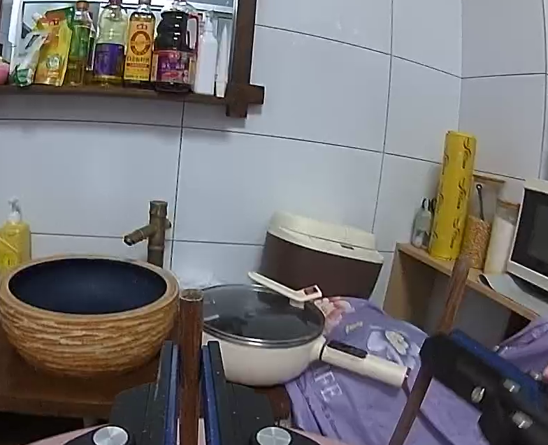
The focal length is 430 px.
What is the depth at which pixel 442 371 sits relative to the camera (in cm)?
16.2

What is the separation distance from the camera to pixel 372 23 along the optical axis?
1.161 metres

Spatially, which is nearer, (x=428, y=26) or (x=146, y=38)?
(x=146, y=38)

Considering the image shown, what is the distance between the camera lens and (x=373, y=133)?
1233 millimetres

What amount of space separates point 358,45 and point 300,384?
3.019 ft

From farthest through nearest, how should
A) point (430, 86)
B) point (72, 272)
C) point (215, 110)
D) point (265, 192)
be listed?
point (430, 86) > point (265, 192) > point (215, 110) > point (72, 272)

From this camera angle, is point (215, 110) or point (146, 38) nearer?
point (146, 38)

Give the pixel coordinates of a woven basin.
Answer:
(87, 312)

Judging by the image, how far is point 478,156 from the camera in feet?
4.067

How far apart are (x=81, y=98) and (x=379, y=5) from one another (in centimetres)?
89.4

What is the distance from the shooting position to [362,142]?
4.022ft

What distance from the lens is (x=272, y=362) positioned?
753 millimetres

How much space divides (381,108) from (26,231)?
3.417 ft

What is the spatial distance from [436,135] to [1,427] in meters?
1.440

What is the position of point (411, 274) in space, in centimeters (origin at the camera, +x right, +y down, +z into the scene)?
(45.2, 16.3, 134.8)

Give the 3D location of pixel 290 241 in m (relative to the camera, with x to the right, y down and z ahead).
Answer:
(0.038, 0.042, 0.982)

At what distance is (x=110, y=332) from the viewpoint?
0.675 meters

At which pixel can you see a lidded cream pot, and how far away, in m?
[268,344], 0.740 m

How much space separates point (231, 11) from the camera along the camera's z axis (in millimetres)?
1035
